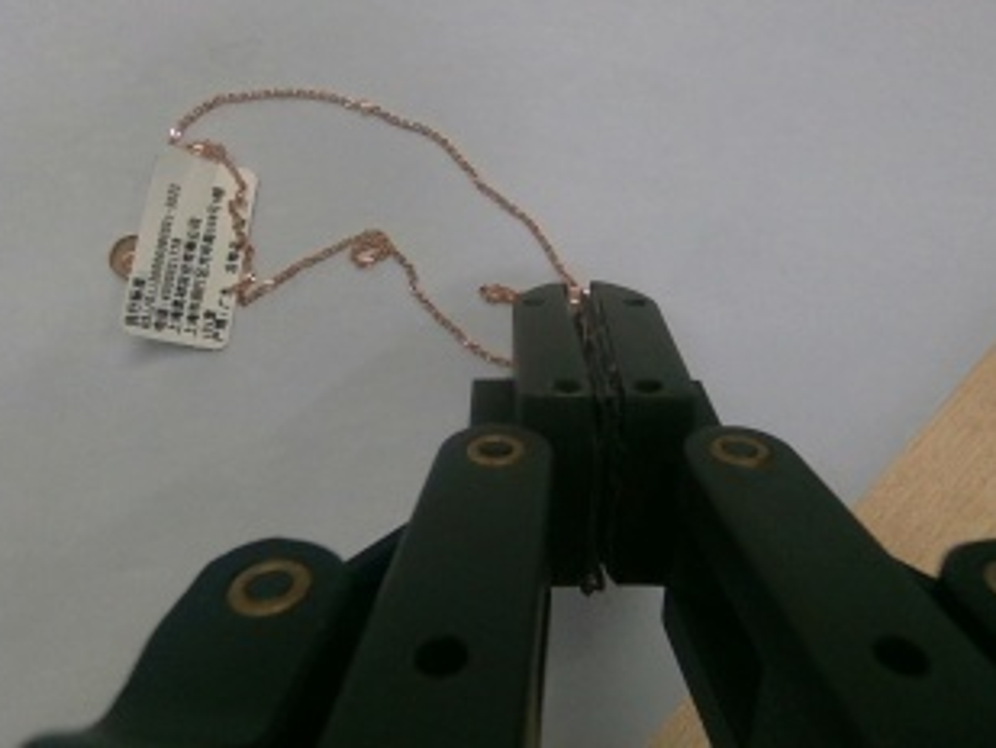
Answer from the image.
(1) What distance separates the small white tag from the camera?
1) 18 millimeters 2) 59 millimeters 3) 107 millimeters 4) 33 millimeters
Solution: 3
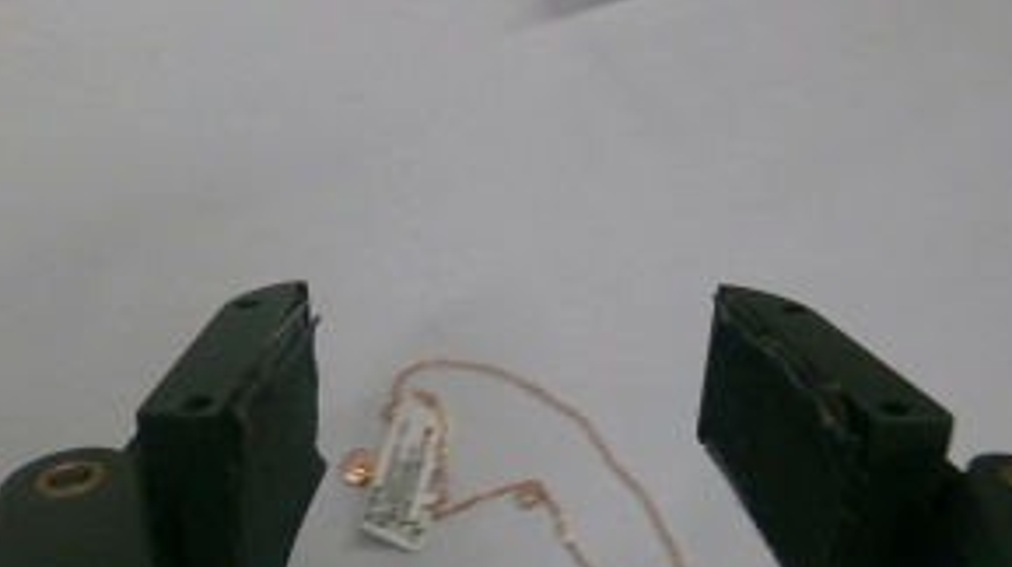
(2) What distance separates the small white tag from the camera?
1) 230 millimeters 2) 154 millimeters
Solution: 2
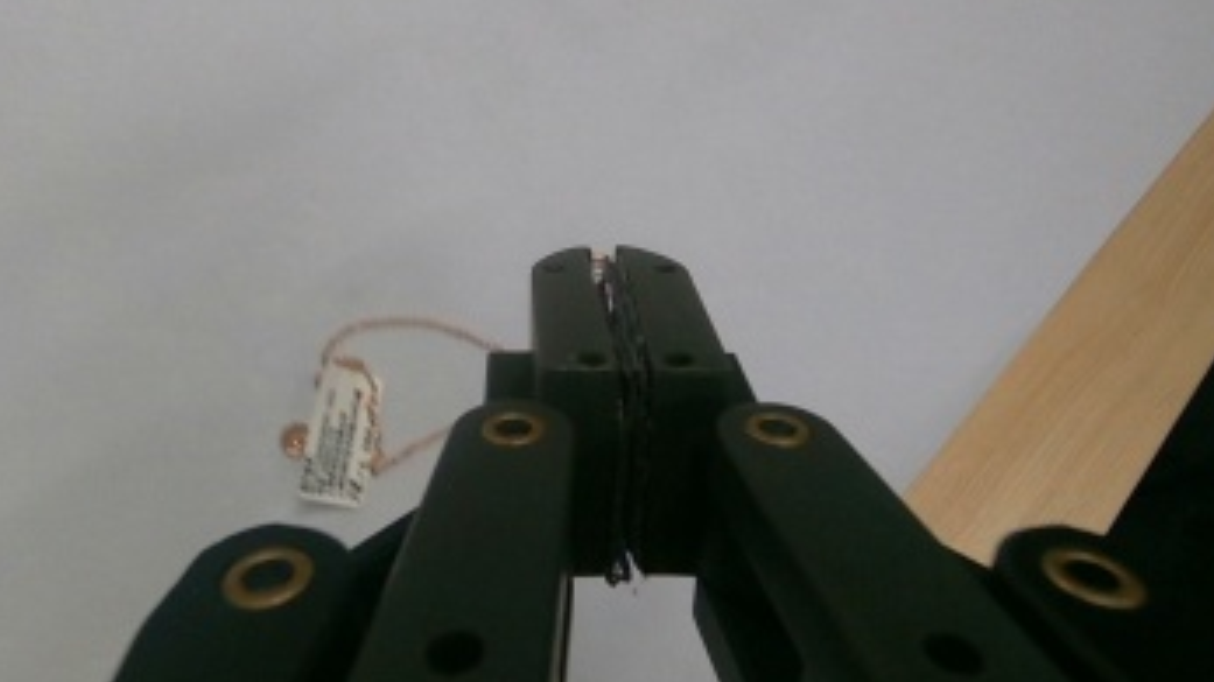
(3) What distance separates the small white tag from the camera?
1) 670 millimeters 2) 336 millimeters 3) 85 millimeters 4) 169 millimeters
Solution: 4
